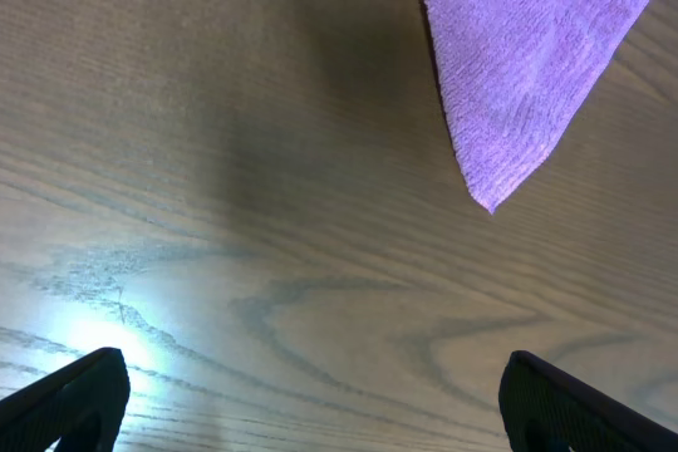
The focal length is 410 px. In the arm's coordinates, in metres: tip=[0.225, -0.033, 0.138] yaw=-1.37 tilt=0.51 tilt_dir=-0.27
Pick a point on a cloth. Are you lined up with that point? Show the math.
Cloth: at (524, 49)
Spot straight below the gripper: (245, 281)
Error right in the picture ≈ 0.186 m
Error up in the picture ≈ 0.155 m
Picture right, in the arm's axes = (cos(yaw), sin(yaw)) = (cos(-1.37), sin(-1.37)) = (0.199, -0.980)
Picture up, in the arm's axes = (-sin(yaw), cos(yaw)) = (0.980, 0.199)
Move = error right × picture right + error up × picture up = 0.186 × (0.199, -0.980) + 0.155 × (0.980, 0.199) = (0.189, -0.151) m
New position = tip + move = (0.225, -0.033) + (0.189, -0.151) = (0.414, -0.184) m
Length of the move = √(0.189² + (-0.151)²) = 0.242 m
Lined up (within 0.02 m)? 0.242 ≥ 0.02, so no
